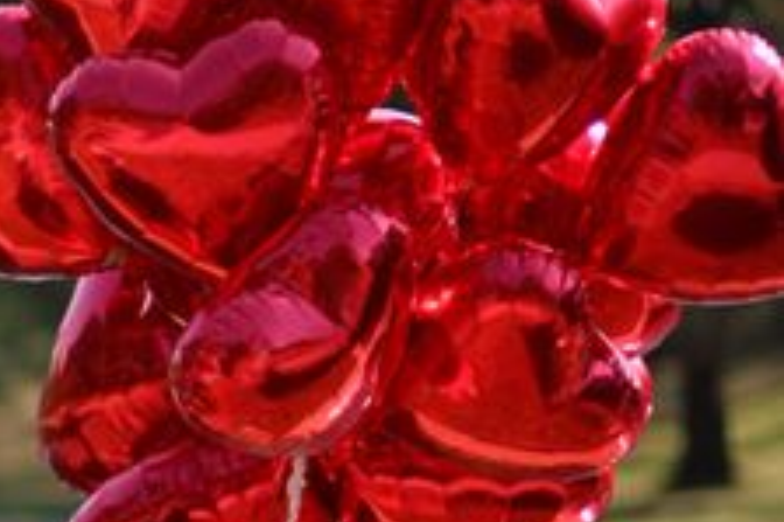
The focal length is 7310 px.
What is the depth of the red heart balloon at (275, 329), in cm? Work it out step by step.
Endpoints: (194, 428), (405, 234)
Real size: about 30.3 cm
Size in pixels = sqrt((405 - 194)^2 + (428 - 234)^2) = 287 px
Distance from the camera = focal length * real size / size in pixels = 7310 * 30.3 / 287 = 771.8 cm
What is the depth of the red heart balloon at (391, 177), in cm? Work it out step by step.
Endpoints: (342, 146), (452, 234)
Real size: about 15.4 cm
Size in pixels = sqrt((452 - 342)^2 + (234 - 146)^2) = 141 px
Distance from the camera = focal length * real size / size in pixels = 7310 * 15.4 / 141 = 798.4 cm
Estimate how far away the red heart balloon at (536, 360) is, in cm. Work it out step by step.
Endpoints: (391, 387), (652, 387)
Real size: about 28.2 cm
Size in pixels = 652 - 391 = 261 px
Distance from the camera = focal length * real size / size in pixels = 7310 * 28.2 / 261 = 789.8 cm
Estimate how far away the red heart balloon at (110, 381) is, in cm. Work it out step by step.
Endpoints: (101, 272), (113, 477)
Real size: about 22.9 cm
Size in pixels = sqrt((113 - 101)^2 + (477 - 272)^2) = 205 px
Distance from the camera = focal length * real size / size in pixels = 7310 * 22.9 / 205 = 816.6 cm
